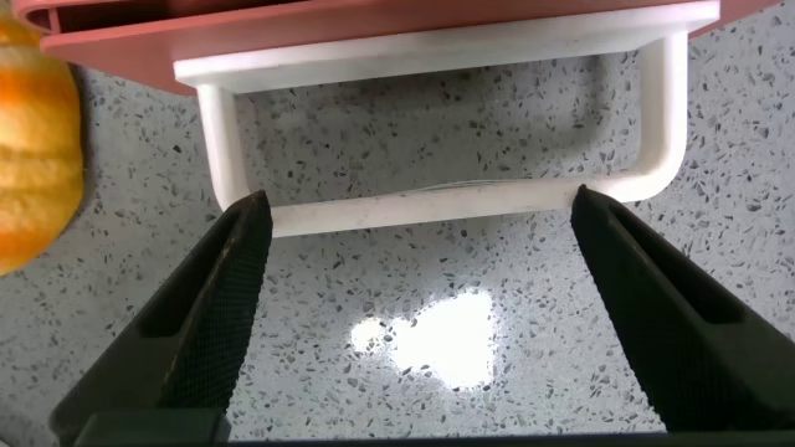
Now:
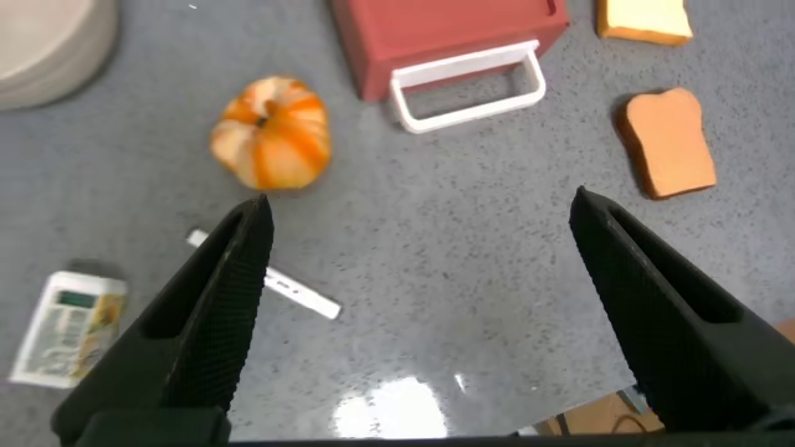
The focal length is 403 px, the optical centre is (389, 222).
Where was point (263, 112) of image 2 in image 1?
out of view
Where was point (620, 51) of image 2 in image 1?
out of view
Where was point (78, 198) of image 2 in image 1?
out of view
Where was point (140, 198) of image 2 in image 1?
out of view
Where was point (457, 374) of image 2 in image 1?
out of view
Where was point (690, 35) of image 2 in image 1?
out of view
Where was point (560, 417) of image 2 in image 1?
out of view
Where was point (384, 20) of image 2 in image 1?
out of view
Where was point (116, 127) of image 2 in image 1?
out of view
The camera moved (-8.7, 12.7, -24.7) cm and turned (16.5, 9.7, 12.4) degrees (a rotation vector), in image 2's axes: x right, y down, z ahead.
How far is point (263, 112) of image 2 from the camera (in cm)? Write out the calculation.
Match in image 1: out of view, so can't triangulate
Depth ≈ 36.9 cm
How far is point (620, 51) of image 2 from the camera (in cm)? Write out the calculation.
Match in image 1: out of view, so can't triangulate
Depth ≈ 46.3 cm
